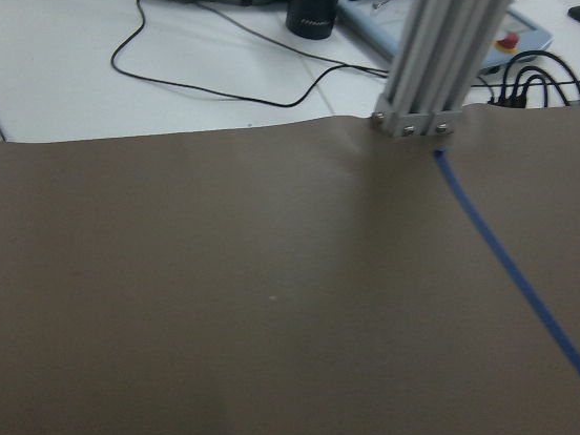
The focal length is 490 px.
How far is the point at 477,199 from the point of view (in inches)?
14.73

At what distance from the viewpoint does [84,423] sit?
0.234 metres

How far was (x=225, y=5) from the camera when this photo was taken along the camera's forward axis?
0.673 metres

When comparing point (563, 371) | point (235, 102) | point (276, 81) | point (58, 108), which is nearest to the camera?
point (563, 371)

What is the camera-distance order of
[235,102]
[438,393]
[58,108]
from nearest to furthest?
[438,393]
[58,108]
[235,102]

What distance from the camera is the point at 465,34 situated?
35.7 cm

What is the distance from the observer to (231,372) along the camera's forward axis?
0.852 ft

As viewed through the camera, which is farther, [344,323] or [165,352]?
[344,323]

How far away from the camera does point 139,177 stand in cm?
33.6

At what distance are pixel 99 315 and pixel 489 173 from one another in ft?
1.009

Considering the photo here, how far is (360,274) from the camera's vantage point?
0.312m

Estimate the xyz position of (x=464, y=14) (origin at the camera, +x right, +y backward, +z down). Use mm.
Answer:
(124, -346, -144)

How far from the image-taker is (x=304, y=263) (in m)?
0.311

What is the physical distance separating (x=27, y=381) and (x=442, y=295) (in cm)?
24.0

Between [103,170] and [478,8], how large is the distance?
287 mm

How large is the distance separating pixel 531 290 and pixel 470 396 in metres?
0.097

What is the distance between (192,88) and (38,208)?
0.284m

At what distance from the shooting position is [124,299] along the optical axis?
277 millimetres

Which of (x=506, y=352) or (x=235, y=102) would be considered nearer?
(x=506, y=352)

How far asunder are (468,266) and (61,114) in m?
0.402

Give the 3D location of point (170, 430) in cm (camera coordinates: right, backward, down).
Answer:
(-5.8, -23.8, 10.4)

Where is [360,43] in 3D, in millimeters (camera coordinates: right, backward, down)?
(96, -661, -236)

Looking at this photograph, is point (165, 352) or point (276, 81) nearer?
point (165, 352)
